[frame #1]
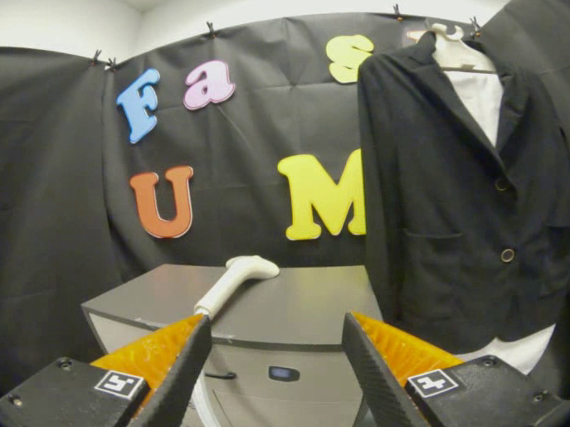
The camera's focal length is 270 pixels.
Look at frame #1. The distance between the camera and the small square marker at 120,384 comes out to 2.3in.
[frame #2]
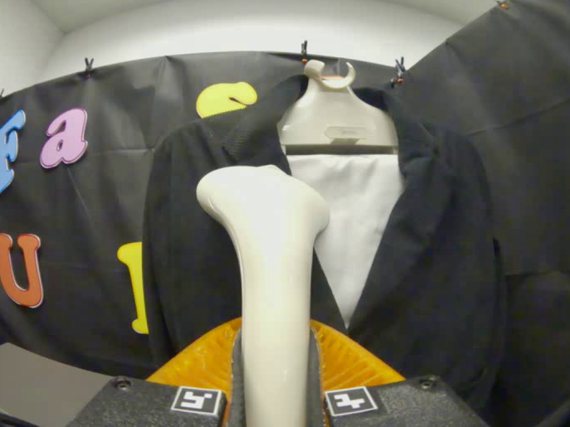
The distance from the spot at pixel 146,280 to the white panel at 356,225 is 8.9in.
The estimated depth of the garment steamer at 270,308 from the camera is 4.4in.
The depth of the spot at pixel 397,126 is 9.5in.
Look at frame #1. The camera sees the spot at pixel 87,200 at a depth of 32.3in.
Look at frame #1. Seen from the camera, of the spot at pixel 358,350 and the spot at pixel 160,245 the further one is the spot at pixel 160,245.
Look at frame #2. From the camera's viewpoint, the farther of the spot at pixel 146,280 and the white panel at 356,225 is the spot at pixel 146,280.
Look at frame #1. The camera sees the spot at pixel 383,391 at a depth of 2.8in.
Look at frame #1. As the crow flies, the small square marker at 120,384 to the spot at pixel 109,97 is 48.1in.
